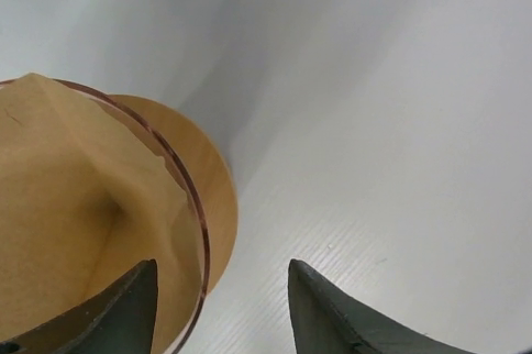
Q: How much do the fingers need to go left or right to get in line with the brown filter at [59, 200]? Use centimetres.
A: 7.3 centimetres left.
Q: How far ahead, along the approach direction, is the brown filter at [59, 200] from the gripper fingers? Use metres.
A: 0.047 metres.
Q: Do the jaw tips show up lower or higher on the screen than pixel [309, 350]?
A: Higher.
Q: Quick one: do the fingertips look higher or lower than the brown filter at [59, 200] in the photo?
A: Lower.
